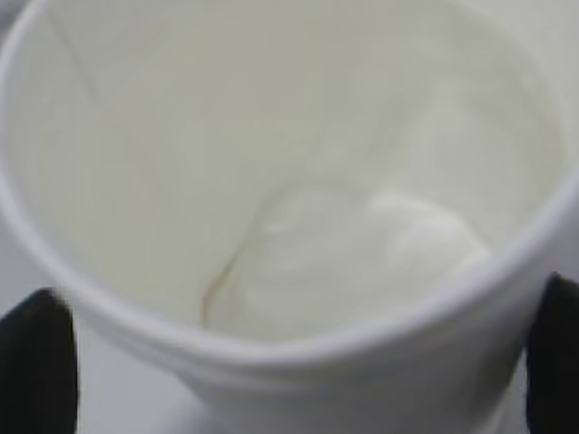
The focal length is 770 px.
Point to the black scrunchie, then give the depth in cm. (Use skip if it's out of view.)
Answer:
skip
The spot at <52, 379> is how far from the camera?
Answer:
11.1 centimetres
